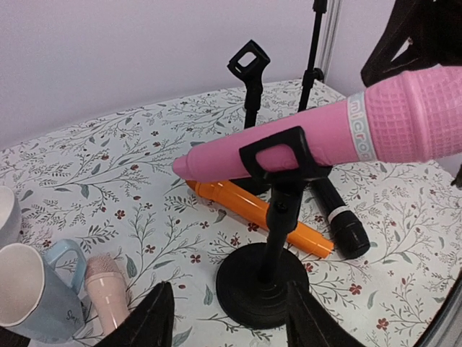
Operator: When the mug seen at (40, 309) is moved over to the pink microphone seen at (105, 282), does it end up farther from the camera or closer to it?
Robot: Farther.
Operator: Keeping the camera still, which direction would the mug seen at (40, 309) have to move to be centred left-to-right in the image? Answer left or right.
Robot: Right.
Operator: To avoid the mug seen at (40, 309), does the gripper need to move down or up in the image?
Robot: Up.
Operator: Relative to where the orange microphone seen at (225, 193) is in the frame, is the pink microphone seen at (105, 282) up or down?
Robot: Down.
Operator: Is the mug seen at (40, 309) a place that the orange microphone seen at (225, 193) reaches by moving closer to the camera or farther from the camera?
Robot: Closer.
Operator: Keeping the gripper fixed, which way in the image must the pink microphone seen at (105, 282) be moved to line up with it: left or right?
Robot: Right.
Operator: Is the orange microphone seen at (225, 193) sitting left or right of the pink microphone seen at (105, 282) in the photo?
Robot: Right.
